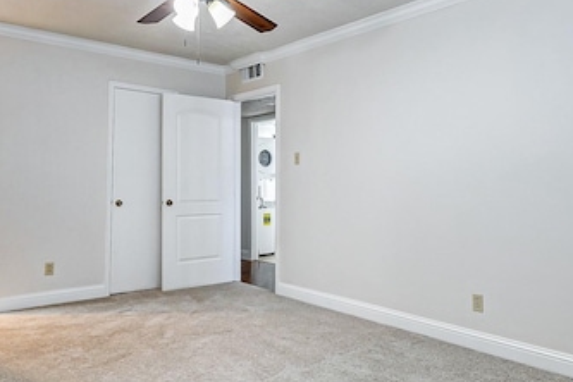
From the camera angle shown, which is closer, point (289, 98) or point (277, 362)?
point (277, 362)

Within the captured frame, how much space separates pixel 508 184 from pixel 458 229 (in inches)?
18.6

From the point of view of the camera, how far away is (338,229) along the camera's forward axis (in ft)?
14.1

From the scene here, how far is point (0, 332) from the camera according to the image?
375 centimetres

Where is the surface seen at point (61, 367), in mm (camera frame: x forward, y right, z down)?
(3051, -1324, 1042)

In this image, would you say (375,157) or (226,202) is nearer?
(375,157)

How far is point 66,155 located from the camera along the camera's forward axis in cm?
462

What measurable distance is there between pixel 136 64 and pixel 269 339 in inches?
121

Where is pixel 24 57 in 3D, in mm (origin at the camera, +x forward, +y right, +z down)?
(4392, -2238, -1150)

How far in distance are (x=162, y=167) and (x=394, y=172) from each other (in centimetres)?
246

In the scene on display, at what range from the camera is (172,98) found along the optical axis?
5094 millimetres

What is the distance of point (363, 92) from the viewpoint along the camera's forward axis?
4027mm

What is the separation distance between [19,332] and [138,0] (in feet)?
8.33

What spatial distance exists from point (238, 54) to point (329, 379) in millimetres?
3398

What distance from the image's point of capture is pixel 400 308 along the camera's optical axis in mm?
3762

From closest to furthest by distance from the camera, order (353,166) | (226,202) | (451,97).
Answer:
(451,97) < (353,166) < (226,202)

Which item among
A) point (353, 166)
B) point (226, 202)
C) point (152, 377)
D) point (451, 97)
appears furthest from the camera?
point (226, 202)

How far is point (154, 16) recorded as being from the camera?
301 centimetres

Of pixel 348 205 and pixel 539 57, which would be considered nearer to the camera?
pixel 539 57

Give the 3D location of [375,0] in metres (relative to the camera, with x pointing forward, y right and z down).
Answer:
(3.52, 0.65, -1.37)

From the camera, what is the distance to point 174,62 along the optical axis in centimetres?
526

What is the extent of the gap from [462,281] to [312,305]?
60.2 inches

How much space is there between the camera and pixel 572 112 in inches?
109
